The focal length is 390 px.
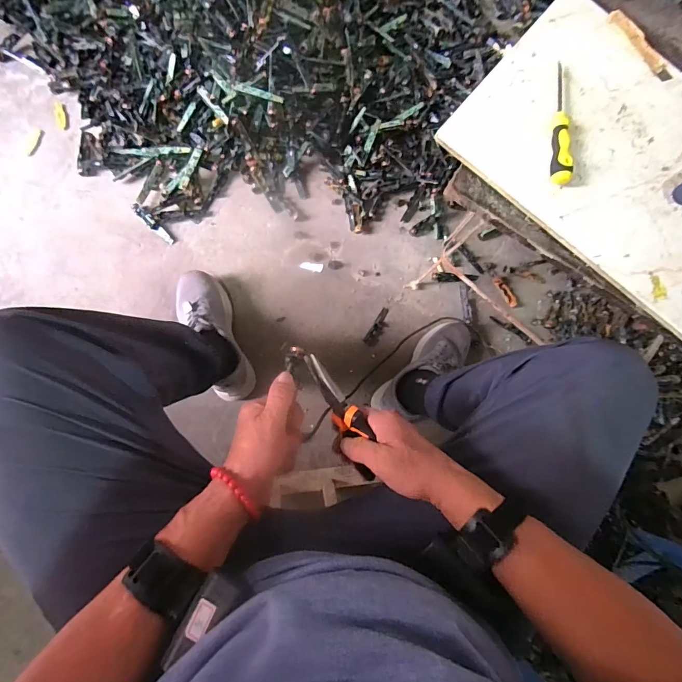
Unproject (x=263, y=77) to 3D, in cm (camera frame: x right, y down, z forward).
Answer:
(-15.0, -51.1, 76.4)

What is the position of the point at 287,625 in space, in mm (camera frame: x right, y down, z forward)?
(-36, 190, 264)

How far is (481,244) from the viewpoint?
90.2 centimetres

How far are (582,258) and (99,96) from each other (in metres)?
0.920

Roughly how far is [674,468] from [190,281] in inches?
40.60

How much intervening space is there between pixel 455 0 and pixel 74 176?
3.118ft

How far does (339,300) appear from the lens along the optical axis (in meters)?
0.836

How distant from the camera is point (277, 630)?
0.863ft

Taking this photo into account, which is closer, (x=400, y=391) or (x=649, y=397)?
(x=649, y=397)

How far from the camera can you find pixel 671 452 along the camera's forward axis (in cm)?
80.2

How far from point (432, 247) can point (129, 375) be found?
0.684m

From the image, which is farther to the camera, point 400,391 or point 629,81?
point 400,391

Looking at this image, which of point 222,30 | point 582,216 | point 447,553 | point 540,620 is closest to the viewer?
point 540,620

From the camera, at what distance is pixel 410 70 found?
878mm

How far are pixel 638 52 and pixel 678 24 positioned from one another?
3.65 inches

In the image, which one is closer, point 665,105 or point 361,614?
point 361,614

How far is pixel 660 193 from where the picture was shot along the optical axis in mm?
456

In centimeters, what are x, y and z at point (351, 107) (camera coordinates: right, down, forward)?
(2.1, -49.3, 83.3)

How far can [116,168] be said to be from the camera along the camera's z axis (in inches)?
31.52

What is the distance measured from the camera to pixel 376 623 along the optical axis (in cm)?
27.6

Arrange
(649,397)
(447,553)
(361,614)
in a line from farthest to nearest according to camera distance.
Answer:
(649,397)
(447,553)
(361,614)

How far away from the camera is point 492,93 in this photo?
44.8 centimetres

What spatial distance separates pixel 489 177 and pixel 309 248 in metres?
0.471
